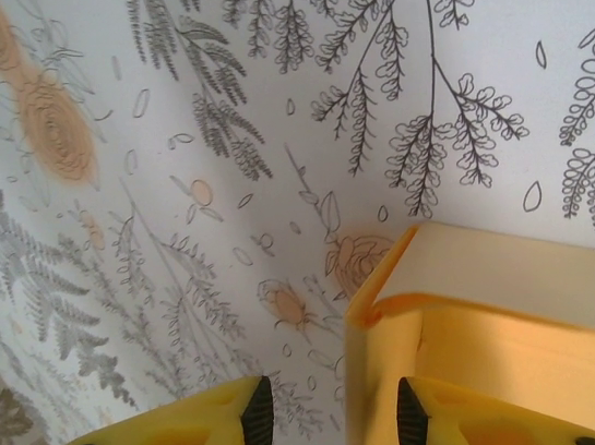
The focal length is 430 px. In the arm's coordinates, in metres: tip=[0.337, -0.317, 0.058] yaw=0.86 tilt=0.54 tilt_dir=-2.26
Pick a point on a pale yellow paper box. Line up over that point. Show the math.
Pale yellow paper box: at (547, 360)
Going straight down, the gripper lands at: (403, 305)
Offset right in the picture ≈ 0.040 m
Offset up in the picture ≈ -0.004 m
Picture right, in the arm's axes = (cos(yaw), sin(yaw)) = (cos(0.86), sin(0.86)) = (0.652, 0.758)
Picture up, in the arm's axes = (-sin(yaw), cos(yaw)) = (-0.758, 0.652)
Move = offset right × picture right + offset up × picture up = 0.040 × (0.652, 0.758) + (-0.004) × (-0.758, 0.652) = (0.029, 0.028) m
Target = tip + move = (0.337, -0.317) + (0.029, 0.028) = (0.366, -0.289) m
Distance to move = √(0.029² + 0.028²) = 0.040 m
Lined up before moving (within 0.02 m)? 0.040 ≥ 0.02, so no
